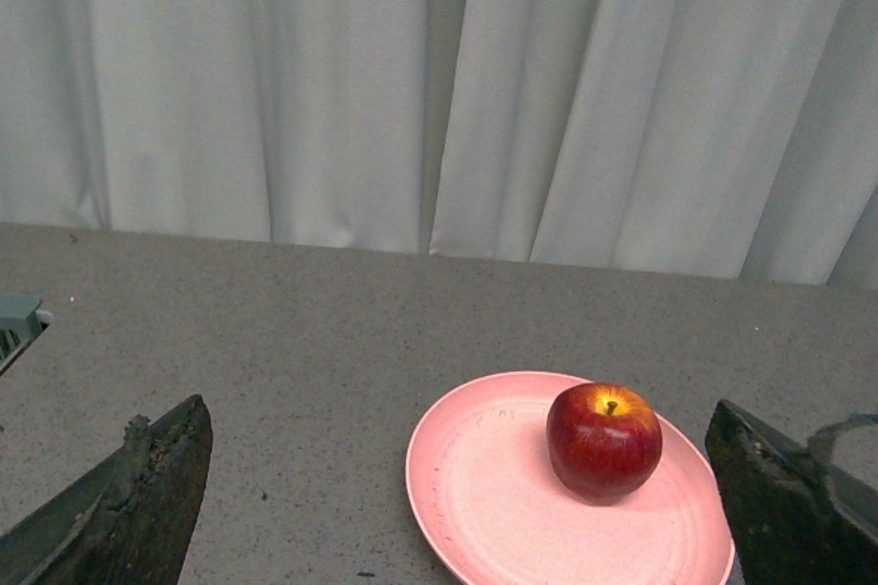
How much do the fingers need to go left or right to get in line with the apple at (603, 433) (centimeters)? right 12.7 centimeters
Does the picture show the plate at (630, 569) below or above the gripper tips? below
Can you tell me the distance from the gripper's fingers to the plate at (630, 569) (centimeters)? 35.3 centimeters
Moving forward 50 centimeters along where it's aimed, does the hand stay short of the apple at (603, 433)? no
